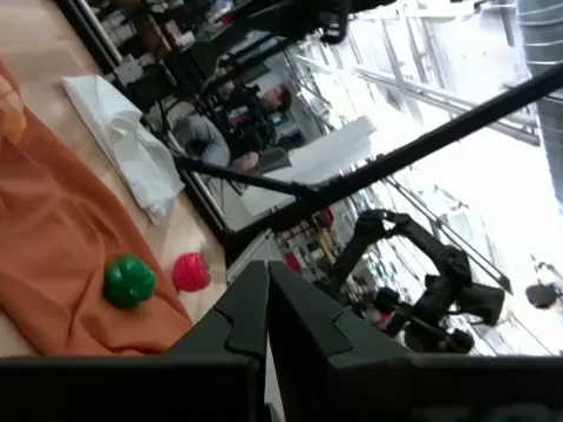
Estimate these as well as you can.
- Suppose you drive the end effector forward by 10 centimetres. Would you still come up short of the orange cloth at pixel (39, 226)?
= Yes.
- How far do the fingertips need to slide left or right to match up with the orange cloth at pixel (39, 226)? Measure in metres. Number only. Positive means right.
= -0.174
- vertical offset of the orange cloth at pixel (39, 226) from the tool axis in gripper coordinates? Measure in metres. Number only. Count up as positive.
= -0.060
